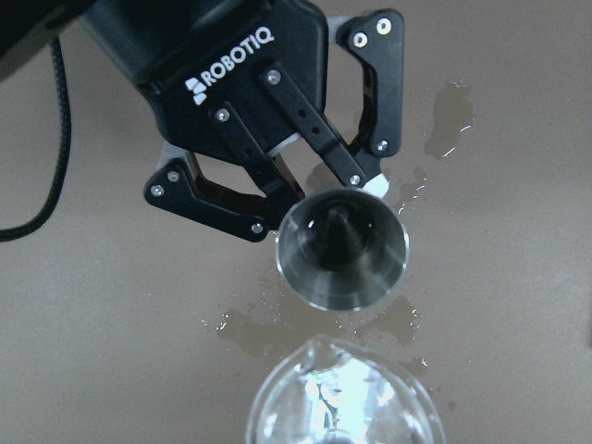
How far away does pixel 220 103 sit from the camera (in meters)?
0.17

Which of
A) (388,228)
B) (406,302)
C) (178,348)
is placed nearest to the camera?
(388,228)

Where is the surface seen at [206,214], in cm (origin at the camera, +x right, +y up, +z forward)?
(-4.1, 0.3, 19.6)

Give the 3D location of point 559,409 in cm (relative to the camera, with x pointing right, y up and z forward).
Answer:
(22.7, -16.3, 36.8)

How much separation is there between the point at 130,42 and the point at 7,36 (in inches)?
2.47

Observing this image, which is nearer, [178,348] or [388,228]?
[388,228]

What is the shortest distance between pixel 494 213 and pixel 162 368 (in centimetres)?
32.4

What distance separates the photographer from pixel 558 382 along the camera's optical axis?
36.5 cm

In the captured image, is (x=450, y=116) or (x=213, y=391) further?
(x=213, y=391)

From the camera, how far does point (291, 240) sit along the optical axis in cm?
16.5

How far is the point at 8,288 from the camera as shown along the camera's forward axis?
400 millimetres

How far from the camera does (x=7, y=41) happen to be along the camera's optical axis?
9.1 centimetres

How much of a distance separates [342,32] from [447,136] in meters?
0.21

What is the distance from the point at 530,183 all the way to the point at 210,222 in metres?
0.28

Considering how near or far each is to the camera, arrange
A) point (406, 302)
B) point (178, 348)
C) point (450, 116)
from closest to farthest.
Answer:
point (450, 116) < point (406, 302) < point (178, 348)

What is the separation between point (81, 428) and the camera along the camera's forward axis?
411 mm

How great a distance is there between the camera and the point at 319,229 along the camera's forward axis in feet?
0.62

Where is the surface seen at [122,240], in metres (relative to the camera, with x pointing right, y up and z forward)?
(-0.157, -0.017, 0.384)

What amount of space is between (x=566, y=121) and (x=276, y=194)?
0.28 m

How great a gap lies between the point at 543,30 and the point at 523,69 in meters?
0.03

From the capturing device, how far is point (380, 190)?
0.655 feet

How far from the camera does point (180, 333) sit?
390 millimetres

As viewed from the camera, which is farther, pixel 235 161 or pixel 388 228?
pixel 235 161
